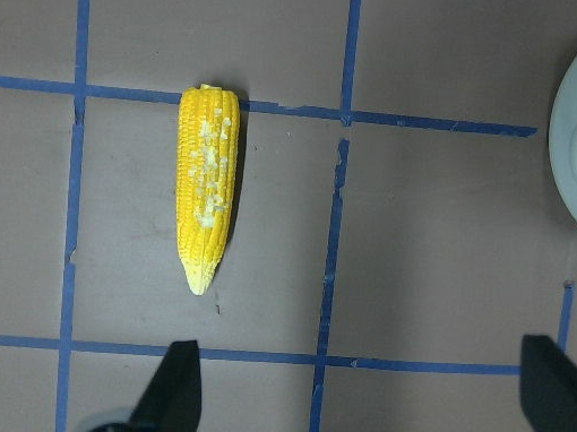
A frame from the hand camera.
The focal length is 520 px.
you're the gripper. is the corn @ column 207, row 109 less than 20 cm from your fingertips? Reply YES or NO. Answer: NO
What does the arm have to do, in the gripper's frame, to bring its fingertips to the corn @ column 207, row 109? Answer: left by 10.4 cm / up by 7.2 cm / forward by 29.0 cm
